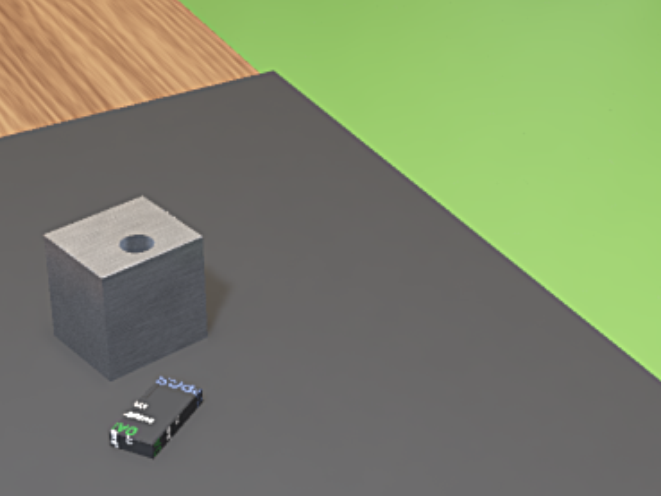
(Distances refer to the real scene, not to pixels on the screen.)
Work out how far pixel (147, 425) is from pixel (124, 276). 8.2 cm
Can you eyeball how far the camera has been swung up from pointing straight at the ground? 58 degrees
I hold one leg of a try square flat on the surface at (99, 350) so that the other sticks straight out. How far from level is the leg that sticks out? 0 degrees
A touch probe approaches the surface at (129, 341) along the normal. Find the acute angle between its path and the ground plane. 0 degrees
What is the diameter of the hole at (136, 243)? 1.9 cm
